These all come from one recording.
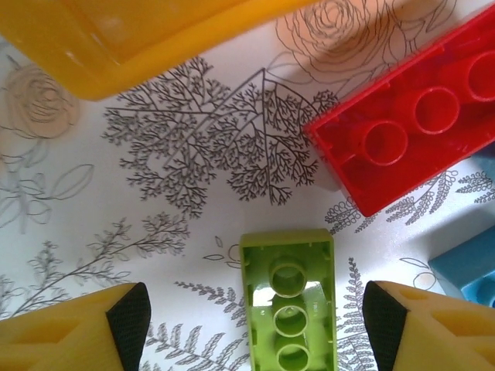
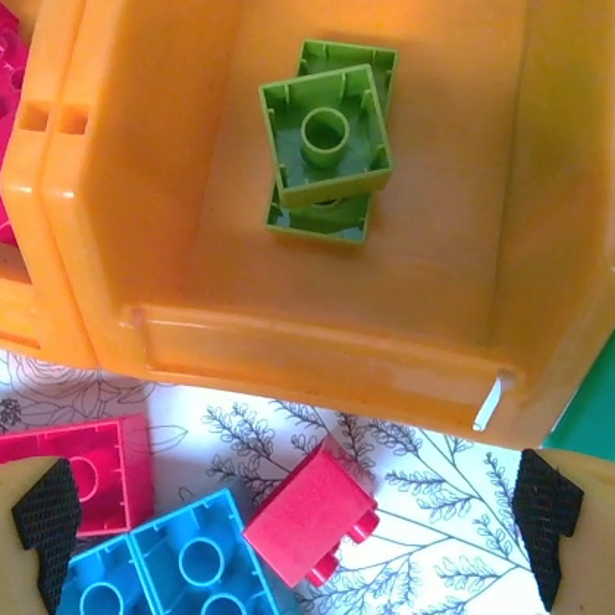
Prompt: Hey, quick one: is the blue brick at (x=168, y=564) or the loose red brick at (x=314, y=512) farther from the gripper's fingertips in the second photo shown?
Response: the blue brick

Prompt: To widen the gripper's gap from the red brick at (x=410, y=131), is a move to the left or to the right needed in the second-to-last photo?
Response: left

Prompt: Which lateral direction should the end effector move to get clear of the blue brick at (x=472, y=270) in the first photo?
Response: left

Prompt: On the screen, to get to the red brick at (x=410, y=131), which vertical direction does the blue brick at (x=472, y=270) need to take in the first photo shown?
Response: up

